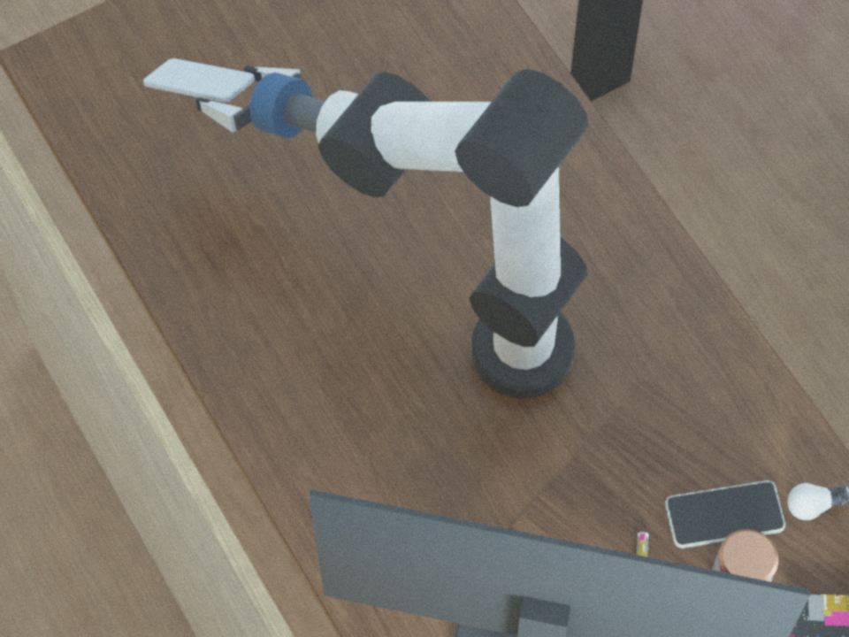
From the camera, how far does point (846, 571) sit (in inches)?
105.10

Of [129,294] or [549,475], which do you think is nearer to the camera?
[549,475]

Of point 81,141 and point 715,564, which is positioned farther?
point 81,141

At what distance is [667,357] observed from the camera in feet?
9.214

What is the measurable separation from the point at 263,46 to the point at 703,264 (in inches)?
28.64

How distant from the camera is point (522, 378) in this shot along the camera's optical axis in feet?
9.046

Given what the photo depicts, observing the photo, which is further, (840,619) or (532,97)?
(840,619)

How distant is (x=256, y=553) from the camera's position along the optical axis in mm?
3641

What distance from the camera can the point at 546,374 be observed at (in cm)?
275.9

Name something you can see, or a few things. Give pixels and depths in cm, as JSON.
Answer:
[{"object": "phone", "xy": [199, 80], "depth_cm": 273.9}]

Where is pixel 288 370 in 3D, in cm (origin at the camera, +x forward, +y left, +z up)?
(280.2, 18.5, -7.1)

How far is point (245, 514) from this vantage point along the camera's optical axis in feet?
12.054

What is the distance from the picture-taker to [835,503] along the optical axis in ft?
8.813

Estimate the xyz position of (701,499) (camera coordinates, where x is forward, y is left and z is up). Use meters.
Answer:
(2.706, -0.365, -0.238)

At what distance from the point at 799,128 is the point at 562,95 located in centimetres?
182.1

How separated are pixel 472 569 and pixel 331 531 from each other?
0.166m

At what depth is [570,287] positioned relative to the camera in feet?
8.570

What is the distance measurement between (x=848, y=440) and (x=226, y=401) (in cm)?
141.3
